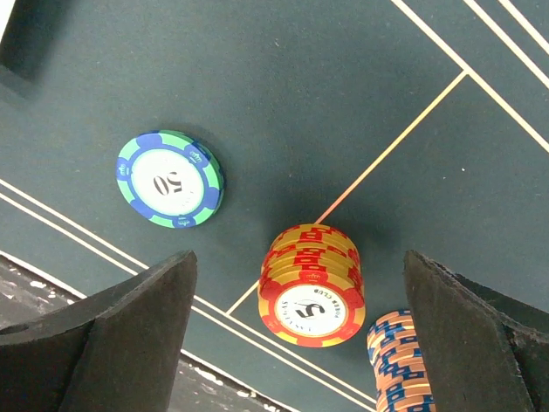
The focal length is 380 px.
- Along the viewing direction, how far away is the point at [524, 239]?
- 14.4 centimeters
- When you look at this picture and think about how far things are from the camera, which would you say is nearer, the point at [189, 140] or the point at [84, 263]?
- The point at [189, 140]
- Need depth of the point at [534, 97] from the camera.
- 11.8 centimeters
- Does the gap between the lens and the point at [30, 233] exceed 40 centimeters?
- No
- If you measured straight from the point at [524, 239] to the point at [189, 140] with a ruler, what would you get?
- 13.5 centimeters
